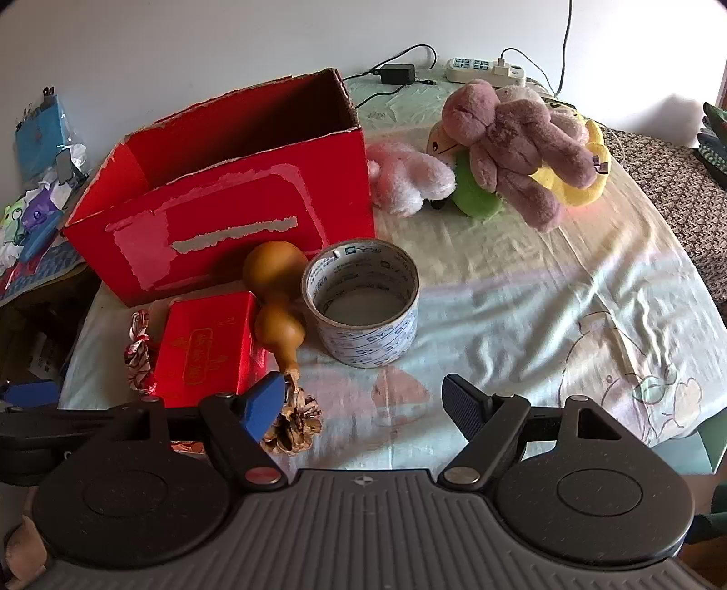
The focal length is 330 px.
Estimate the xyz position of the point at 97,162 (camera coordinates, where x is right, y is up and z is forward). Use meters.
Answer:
(-0.761, 0.378, 0.688)

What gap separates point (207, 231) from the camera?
0.254 m

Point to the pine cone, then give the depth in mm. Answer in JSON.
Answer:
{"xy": [295, 422], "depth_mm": 201}

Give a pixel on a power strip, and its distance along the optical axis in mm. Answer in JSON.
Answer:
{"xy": [481, 68], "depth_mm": 541}

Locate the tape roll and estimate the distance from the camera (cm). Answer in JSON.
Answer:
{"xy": [363, 304], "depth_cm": 28.5}

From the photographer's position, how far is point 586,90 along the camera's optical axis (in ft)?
2.087

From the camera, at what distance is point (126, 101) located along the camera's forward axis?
586 mm

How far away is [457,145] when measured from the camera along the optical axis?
0.305 metres

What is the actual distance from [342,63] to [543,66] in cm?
48.8

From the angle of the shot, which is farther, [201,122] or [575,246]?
[201,122]

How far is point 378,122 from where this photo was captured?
1.581ft

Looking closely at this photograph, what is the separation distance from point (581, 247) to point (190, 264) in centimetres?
38.3

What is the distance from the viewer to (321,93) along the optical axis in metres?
0.331

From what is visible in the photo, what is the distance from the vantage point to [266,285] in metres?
0.254

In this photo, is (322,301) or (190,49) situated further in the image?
(190,49)

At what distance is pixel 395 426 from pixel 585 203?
297 mm

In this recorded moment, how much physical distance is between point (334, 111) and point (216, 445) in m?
0.373

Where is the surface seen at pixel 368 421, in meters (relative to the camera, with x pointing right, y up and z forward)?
(0.003, -0.090, 0.228)

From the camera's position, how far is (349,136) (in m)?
0.221

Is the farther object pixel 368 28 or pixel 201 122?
pixel 368 28
